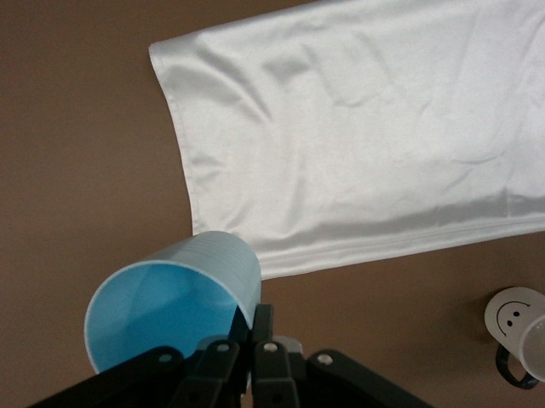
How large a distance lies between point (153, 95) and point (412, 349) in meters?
0.524

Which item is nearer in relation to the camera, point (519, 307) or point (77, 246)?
point (519, 307)

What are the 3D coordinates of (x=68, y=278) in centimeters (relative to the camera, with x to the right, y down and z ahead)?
(-31.9, 10.9, 50.6)

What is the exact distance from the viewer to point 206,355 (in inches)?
4.45

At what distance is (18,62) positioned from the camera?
0.464m

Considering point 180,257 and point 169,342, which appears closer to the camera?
point 180,257

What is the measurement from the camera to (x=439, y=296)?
0.471m

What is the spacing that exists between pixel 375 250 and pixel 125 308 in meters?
0.369

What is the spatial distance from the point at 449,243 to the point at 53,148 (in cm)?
58.2

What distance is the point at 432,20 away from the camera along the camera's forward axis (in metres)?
0.418

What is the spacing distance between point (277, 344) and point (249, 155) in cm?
36.2

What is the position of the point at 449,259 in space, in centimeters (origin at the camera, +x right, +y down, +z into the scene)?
(24.5, 7.3, 46.2)

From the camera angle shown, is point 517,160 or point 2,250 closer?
point 517,160

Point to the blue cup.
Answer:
(171, 301)

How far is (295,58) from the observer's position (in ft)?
1.427

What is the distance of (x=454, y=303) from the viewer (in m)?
0.471

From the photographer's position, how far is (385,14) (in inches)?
16.54

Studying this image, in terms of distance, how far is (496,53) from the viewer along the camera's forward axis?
419mm
